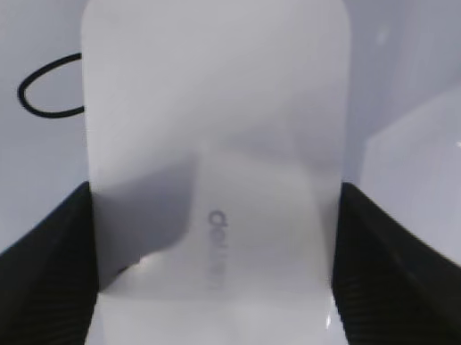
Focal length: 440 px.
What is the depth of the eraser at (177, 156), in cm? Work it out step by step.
True size ≈ 5.9 cm
Endpoints: (88, 156), (342, 156)
Size in pixels = 342 - 88 = 254 px
Distance from the camera = focal length · true size / size in pixels = 440 · 5.9 / 254 = 10.2 cm
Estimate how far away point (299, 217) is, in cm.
10.6
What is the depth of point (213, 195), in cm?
10.3
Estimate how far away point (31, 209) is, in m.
0.162
